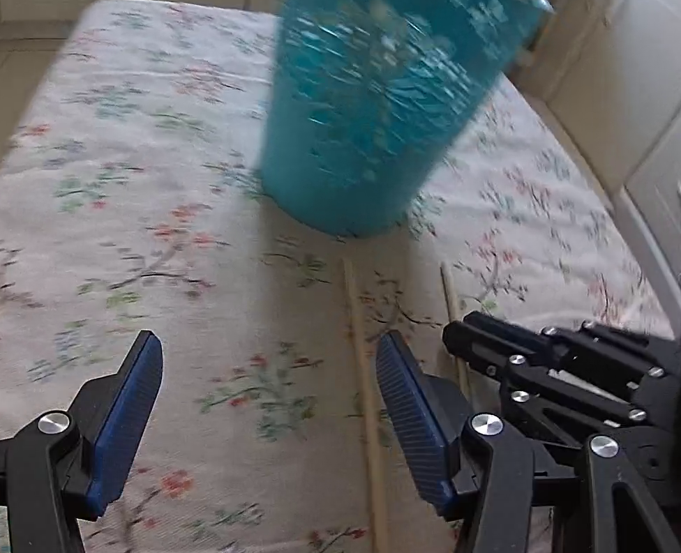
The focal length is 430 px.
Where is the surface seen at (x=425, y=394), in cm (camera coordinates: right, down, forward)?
(2.0, 2.7, 9.5)

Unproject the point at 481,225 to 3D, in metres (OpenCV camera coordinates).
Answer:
(0.101, -0.034, 0.295)

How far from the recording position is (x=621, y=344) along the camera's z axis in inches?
7.17

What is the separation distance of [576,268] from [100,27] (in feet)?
1.47

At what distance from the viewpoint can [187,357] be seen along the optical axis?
0.17 meters

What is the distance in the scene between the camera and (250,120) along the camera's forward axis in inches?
10.93

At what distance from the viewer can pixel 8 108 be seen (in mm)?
716

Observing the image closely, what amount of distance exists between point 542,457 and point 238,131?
0.26 m

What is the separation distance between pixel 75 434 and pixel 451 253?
239 millimetres

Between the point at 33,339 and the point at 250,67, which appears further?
the point at 250,67

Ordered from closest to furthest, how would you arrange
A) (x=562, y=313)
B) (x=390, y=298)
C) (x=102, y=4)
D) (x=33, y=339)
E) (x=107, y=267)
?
(x=33, y=339) → (x=107, y=267) → (x=390, y=298) → (x=562, y=313) → (x=102, y=4)

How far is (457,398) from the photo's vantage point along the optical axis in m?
0.10

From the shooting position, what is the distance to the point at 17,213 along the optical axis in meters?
0.17

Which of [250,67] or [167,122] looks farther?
[250,67]

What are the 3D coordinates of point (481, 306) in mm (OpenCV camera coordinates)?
(85, 19, 251)

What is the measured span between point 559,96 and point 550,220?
81.7cm

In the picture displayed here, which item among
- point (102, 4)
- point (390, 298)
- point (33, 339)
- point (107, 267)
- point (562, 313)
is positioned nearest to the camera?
point (33, 339)

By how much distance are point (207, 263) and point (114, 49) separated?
0.715 feet

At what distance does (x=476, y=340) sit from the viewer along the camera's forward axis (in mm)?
204

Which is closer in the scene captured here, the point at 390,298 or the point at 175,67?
the point at 390,298

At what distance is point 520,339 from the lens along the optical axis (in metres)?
0.20

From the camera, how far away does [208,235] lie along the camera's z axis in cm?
21.3

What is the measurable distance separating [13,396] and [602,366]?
0.848ft
